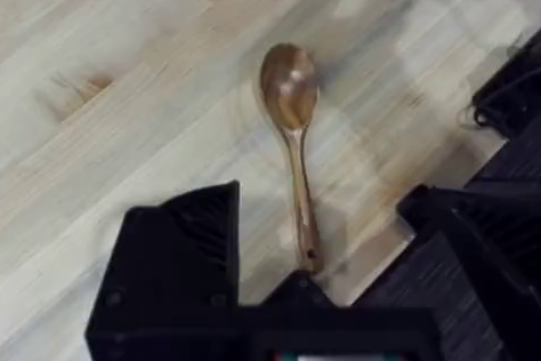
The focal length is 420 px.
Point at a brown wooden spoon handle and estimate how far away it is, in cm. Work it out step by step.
Pixel: (306, 225)
Edge pixels: (292, 134), (312, 272)
Size in pixels = √((312 - 292)² + (272 - 134)²) = 139 px
Real size ≈ 15.2 cm
Depth = focal length × real size / size in pixels = 420 × 15.2 / 139 = 45.9 cm
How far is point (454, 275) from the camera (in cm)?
137.2
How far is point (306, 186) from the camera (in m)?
0.465
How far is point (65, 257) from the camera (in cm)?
42.8
